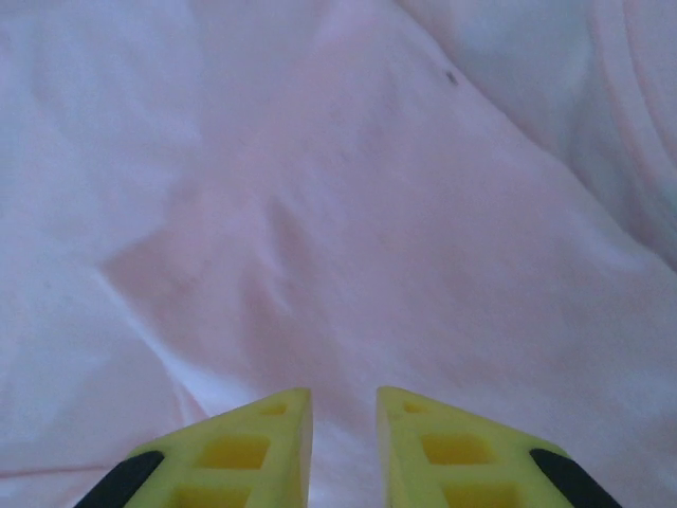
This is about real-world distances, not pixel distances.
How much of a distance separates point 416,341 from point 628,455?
0.065m

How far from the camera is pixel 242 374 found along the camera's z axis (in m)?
0.159

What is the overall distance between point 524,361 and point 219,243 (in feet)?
0.370

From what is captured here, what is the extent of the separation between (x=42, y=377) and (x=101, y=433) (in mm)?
45

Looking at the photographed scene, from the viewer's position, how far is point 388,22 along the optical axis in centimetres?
12.8

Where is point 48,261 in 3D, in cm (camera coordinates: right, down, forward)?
(-14.1, 0.5, 19.6)

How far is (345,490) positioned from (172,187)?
0.132 m

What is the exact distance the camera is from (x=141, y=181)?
0.559 ft

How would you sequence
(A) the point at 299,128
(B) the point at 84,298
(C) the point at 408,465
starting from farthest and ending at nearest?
(B) the point at 84,298 → (A) the point at 299,128 → (C) the point at 408,465

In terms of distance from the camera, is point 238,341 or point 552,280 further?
point 238,341

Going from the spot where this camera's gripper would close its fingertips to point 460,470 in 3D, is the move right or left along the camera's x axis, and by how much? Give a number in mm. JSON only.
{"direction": "right", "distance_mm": 16}

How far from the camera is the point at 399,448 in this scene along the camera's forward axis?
0.065 meters

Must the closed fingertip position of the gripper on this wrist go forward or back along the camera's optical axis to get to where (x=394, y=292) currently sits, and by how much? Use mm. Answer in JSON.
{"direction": "forward", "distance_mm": 41}

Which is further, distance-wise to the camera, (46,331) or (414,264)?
(46,331)

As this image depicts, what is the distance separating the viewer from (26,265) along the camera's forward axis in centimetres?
20.2

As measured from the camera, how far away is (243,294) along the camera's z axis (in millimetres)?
156

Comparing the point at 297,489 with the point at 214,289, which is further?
the point at 214,289

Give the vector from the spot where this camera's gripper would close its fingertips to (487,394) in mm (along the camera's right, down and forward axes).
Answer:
(44, 9, 33)

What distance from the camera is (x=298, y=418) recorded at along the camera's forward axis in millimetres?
75

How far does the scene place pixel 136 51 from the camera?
16.6cm

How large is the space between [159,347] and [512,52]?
0.164 metres

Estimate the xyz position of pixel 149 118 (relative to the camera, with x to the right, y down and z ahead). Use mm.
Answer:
(-78, -54, 166)

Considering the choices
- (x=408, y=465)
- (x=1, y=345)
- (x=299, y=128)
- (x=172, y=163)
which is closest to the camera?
(x=408, y=465)

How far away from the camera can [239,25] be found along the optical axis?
0.148m

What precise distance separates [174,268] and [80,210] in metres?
0.059

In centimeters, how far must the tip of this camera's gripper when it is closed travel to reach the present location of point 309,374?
5.7

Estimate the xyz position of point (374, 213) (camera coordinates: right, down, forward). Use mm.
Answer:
(10, -12, 135)
